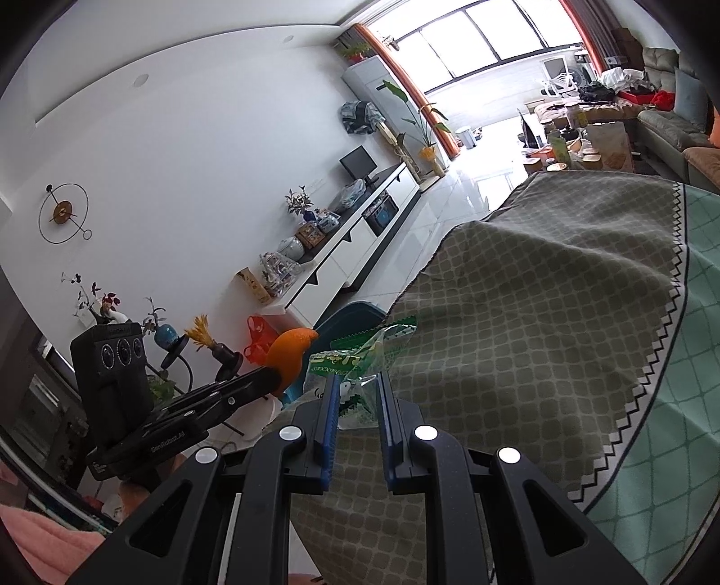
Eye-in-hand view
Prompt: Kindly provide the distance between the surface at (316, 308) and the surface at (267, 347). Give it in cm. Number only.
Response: 39.1

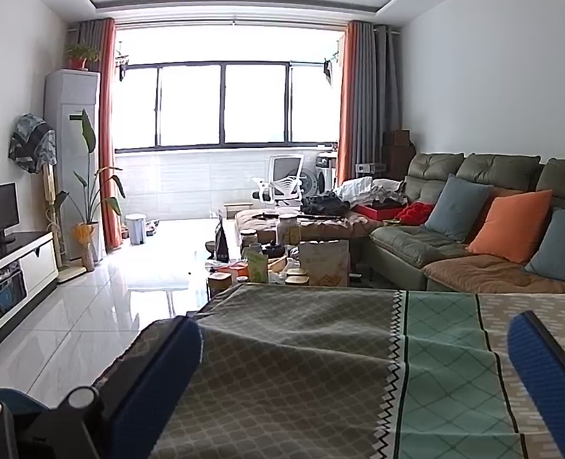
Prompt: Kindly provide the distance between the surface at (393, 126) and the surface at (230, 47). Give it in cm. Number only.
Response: 225.6

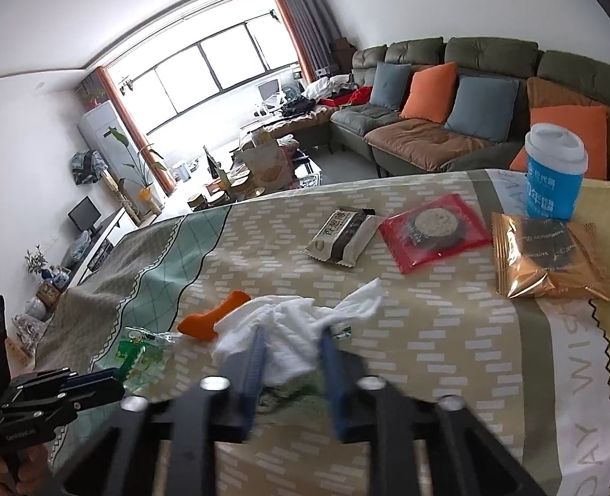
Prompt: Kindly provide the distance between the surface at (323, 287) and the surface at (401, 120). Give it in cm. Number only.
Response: 162.9

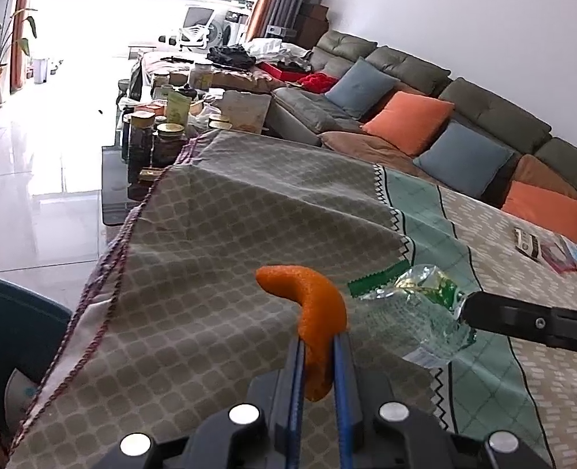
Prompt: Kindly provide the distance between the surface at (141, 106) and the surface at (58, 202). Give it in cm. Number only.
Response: 63.7

